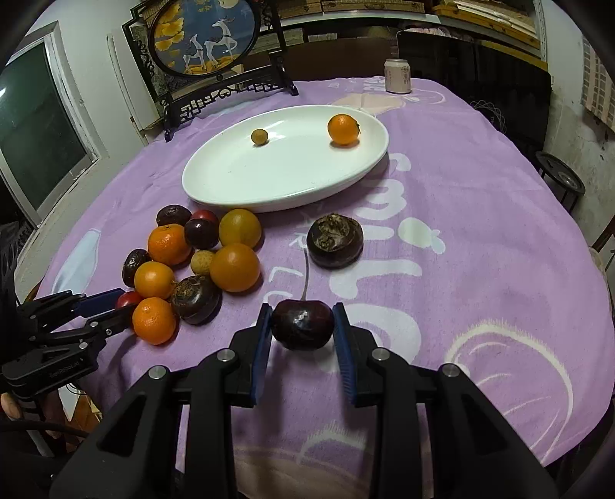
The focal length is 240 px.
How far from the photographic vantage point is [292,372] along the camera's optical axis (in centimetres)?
12.7

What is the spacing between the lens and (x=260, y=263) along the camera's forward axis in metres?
0.19

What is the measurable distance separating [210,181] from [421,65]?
3539mm

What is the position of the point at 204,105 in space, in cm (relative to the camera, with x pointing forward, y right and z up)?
(54.6, -28.9, 42.1)

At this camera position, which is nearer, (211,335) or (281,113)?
(211,335)

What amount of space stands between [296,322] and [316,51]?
133.4 cm

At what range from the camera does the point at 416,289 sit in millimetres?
146

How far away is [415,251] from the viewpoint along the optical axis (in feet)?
0.54

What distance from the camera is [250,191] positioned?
0.25 metres

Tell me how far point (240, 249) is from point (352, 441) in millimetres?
142

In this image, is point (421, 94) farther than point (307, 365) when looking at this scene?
Yes

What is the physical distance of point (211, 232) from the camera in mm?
183

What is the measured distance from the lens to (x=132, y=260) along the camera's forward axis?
177 millimetres

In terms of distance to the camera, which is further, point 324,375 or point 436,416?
point 324,375

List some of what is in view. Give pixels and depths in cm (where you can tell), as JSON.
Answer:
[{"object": "dark cherry", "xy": [302, 324], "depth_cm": 10.4}, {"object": "can", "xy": [398, 77], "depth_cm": 40.8}, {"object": "dark wrinkled fruit", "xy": [335, 241], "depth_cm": 16.1}, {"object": "white oval plate", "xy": [215, 184], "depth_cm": 27.0}, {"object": "framed round screen", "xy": [203, 34]}]

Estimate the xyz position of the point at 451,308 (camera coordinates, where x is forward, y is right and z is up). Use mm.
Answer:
(131, 97, -38)

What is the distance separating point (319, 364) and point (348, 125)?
25.2cm

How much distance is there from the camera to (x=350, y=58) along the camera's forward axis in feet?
2.92
